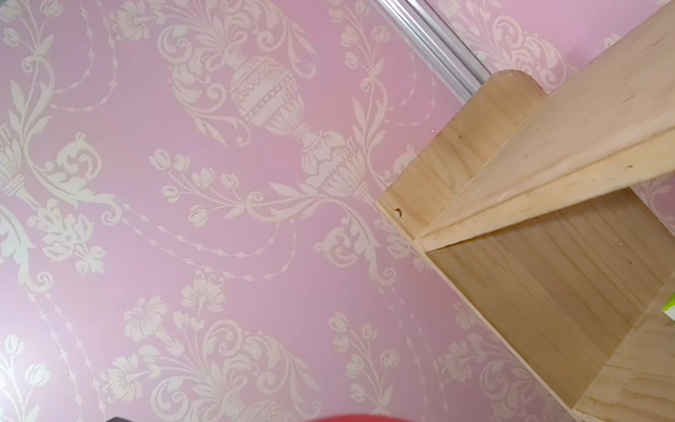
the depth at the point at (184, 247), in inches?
I'd estimate 25 in.
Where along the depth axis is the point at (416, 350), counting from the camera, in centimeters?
Roughly 66 cm.
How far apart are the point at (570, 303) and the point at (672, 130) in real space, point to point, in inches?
That's roughly 15 in.
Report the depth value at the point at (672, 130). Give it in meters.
Its depth is about 0.17 m.
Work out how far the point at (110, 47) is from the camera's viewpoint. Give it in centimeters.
Close to 67 cm.
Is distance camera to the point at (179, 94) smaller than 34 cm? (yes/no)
No.
